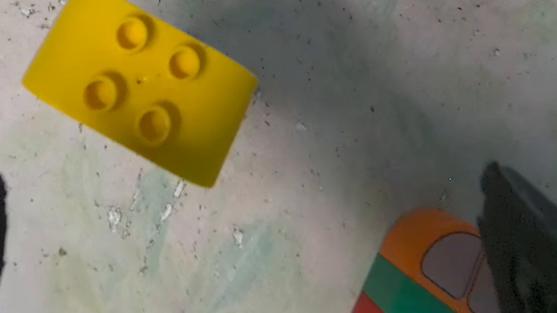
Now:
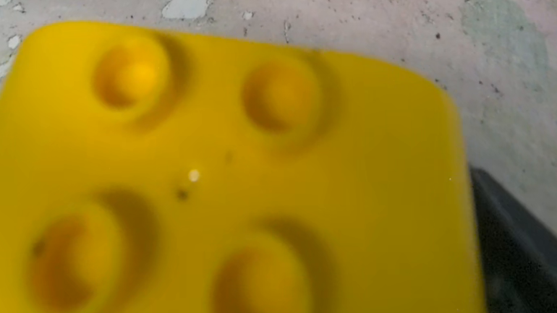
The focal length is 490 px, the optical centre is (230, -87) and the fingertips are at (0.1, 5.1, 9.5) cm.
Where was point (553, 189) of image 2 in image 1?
[351, 83]
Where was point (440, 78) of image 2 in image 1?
out of view
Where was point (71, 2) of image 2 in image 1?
out of view
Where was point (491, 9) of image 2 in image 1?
out of view
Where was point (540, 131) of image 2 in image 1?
[363, 51]
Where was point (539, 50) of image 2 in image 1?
[391, 4]
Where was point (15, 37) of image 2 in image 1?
out of view
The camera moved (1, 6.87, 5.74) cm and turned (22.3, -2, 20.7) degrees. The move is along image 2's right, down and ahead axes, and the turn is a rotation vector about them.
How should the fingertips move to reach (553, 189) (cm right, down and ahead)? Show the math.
Same point in image 1: (351, 83)
Lens distortion: small
With the camera's turn undone = (351, 83) rotated by (-22.3, 2, -20.7) degrees = (505, 265)
Shift in y = 265 - 189 = 76 px
Pixels from centre = 265 - (-87) = 352 px
Depth = (focal length * move down - pixels from centre * move ahead) / shift = (490 * 6.87 - 352 * 5.74) / 76 = (3366.3 - 2020.48) / 76 = 1345.82 / 76 = 17.7 cm
Right of the camera: about 11.6 cm
Down from the camera: about 9.2 cm
Offset = (right, down, depth) - fingertips = (11.6, 9.2, 17.7) - (0.1, 5.1, 9.5) = (11.5, 4.1, 8.2) cm
Between the fingers? no
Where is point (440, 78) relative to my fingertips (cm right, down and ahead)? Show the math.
Same point in image 1: out of view, so can't triangulate
Depth by eye: about 21.2 cm
Right of the camera: about 9.0 cm
Down from the camera: about 6.6 cm
Offset = (right, down, depth) - fingertips = (9.0, 6.6, 21.2) - (0.1, 5.1, 9.5) = (8.9, 1.5, 11.7) cm
Between the fingers? no
